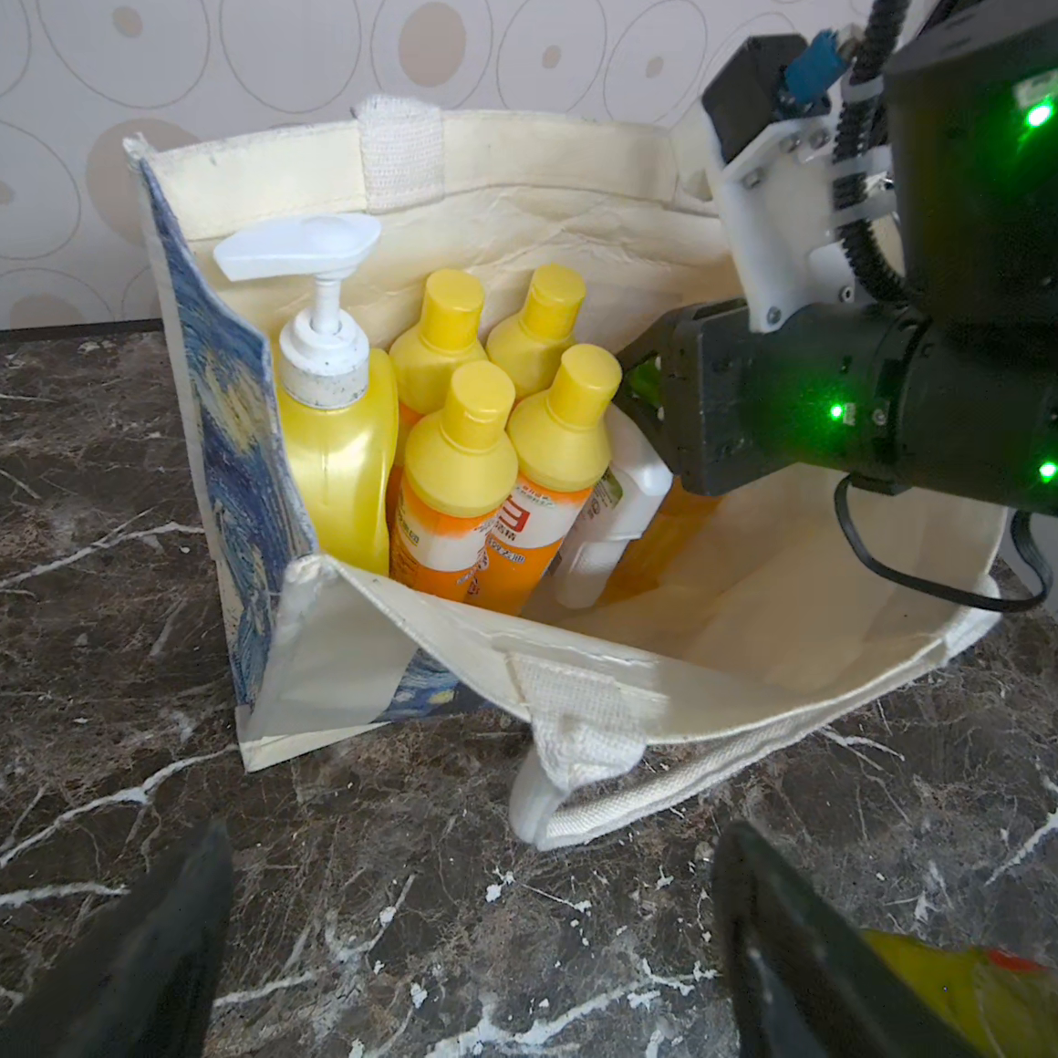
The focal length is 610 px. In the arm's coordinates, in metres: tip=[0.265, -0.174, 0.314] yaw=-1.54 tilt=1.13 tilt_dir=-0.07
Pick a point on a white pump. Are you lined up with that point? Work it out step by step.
White pump: pixel (316, 246)
Going straight down, the gripper lands at: (357, 962)
Gap right in the image: about -0.048 m
Gap up in the image: about 0.170 m
Image right, in the arm's axes = (cos(yaw), sin(yaw)) = (cos(-1.54), sin(-1.54)) = (0.031, -1.000)
Image up, in the arm's axes = (-sin(yaw), cos(yaw)) = (1.000, 0.031)
Move = gap right * image right + gap up * image up = -0.048 * (0.031, -1.000) + 0.170 * (1.000, 0.031) = (0.169, 0.053) m
Goal = tip + move = (0.265, -0.174) + (0.169, 0.053) = (0.434, -0.121) m
Length of the move = sqrt(0.169^2 + 0.053^2) = 0.177 m
Lined up (within 0.02 m)? 0.177 >= 0.02, so no
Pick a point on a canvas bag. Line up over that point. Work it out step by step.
Canvas bag: pixel (578, 174)
Going straight down, the gripper lands at: (357, 962)
Gap right in the image: about 0.057 m
Gap up in the image: about 0.272 m
Image right, in the arm's axes = (cos(yaw), sin(yaw)) = (cos(-1.54), sin(-1.54)) = (0.031, -1.000)
Image up, in the arm's axes = (-sin(yaw), cos(yaw)) = (1.000, 0.031)
Move = gap right * image right + gap up * image up = 0.057 * (0.031, -1.000) + 0.272 * (1.000, 0.031) = (0.274, -0.049) m
Goal = tip + move = (0.265, -0.174) + (0.274, -0.049) = (0.539, -0.223) m
Length of the move = sqrt(0.274^2 + (-0.049)^2) = 0.278 m
Already lined up (within 0.02 m)? 0.278 >= 0.02, so no
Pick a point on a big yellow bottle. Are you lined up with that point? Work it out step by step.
Big yellow bottle: pixel (335, 383)
Going straight down, the gripper lands at: (357, 962)
Gap right in the image: about -0.040 m
Gap up in the image: about 0.162 m
Image right, in the arm's axes = (cos(yaw), sin(yaw)) = (cos(-1.54), sin(-1.54)) = (0.031, -1.000)
Image up, in the arm's axes = (-sin(yaw), cos(yaw)) = (1.000, 0.031)
Move = gap right * image right + gap up * image up = -0.040 * (0.031, -1.000) + 0.162 * (1.000, 0.031) = (0.161, 0.045) m
Goal = tip + move = (0.265, -0.174) + (0.161, 0.045) = (0.426, -0.129) m
Length of the move = sqrt(0.161^2 + 0.045^2) = 0.167 m
Lined up (within 0.02 m)? 0.167 >= 0.02, so no
